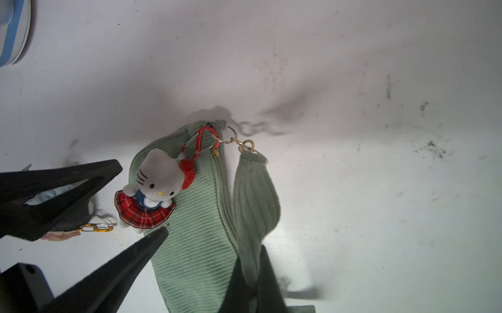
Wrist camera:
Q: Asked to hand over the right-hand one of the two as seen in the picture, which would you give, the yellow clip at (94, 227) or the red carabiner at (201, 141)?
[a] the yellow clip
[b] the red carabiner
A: b
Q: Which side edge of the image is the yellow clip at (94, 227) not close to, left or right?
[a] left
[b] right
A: b
